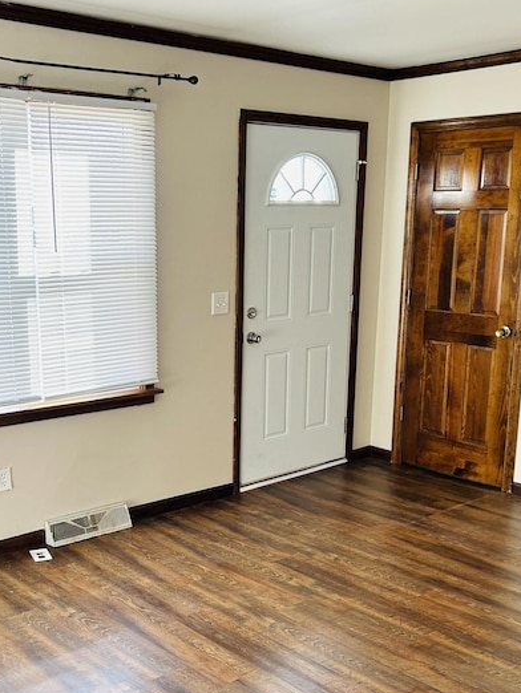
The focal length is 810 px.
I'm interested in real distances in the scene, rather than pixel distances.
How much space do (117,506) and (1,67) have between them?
220 cm

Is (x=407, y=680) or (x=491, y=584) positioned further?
(x=491, y=584)

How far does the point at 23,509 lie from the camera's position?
3.85 meters

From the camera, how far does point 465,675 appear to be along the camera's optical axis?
9.54 feet

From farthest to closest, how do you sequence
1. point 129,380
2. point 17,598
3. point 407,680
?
1. point 129,380
2. point 17,598
3. point 407,680

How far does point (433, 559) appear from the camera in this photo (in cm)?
393

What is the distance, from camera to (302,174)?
4.91m

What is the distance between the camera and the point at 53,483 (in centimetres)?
396

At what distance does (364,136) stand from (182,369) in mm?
1969

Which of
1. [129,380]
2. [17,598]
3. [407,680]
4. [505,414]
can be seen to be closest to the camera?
[407,680]

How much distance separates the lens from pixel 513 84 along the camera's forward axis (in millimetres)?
4751

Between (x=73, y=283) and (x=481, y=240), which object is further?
(x=481, y=240)

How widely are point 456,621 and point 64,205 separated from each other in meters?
2.53

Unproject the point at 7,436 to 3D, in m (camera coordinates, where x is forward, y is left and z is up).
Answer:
(3.73, 1.20, -0.42)

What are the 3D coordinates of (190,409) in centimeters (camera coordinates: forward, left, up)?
(450, 39, -36)

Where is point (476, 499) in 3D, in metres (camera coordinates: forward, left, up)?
(4.81, -1.27, -0.91)

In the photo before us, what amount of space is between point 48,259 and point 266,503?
6.26ft

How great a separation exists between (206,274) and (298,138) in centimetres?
103

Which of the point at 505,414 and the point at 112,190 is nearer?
the point at 112,190

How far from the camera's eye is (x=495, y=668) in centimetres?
296

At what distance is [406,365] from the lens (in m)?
5.40

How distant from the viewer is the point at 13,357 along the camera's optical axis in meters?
3.68

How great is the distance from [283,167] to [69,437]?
201 cm
